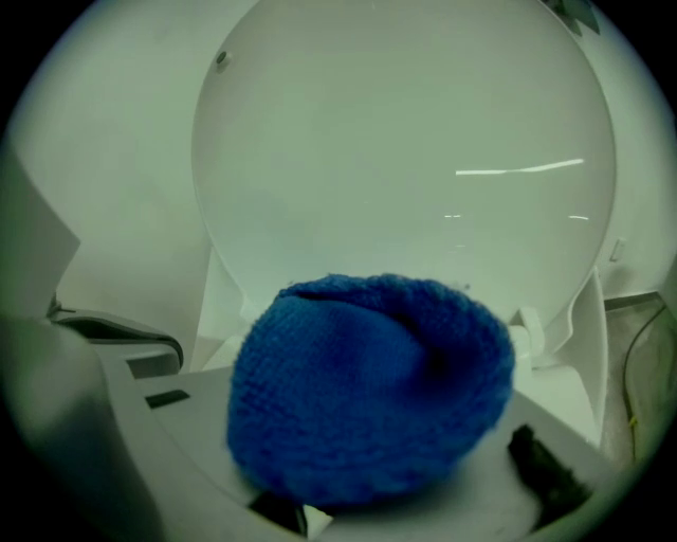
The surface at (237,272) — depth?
About 0.162 metres from the camera.

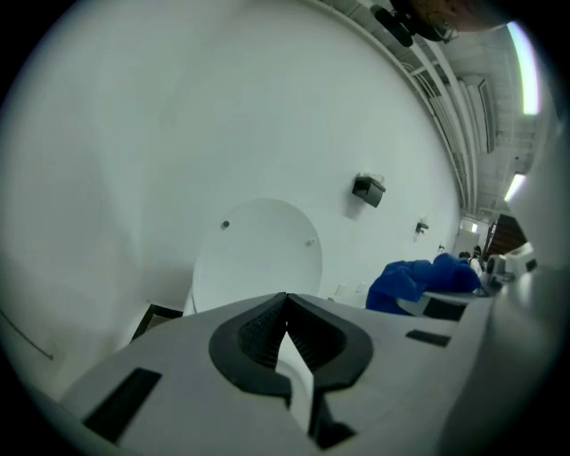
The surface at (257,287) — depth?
About 0.366 metres from the camera.

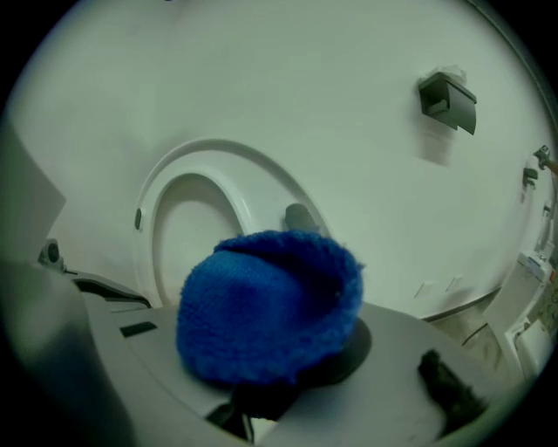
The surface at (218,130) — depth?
About 0.352 metres from the camera.

